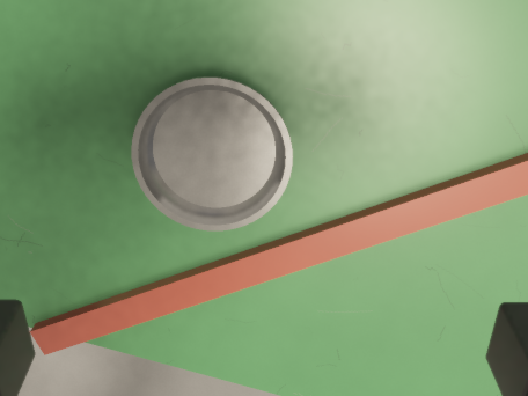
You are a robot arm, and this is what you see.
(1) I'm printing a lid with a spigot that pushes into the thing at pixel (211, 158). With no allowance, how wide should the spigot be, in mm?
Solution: 60 millimeters.
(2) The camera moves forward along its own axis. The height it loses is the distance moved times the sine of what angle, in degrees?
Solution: 67°.
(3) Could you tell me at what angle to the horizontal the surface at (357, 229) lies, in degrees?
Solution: 0°.
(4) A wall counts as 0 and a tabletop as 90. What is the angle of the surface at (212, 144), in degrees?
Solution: 90°.
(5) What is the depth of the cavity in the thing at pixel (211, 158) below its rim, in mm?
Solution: 9 millimeters.
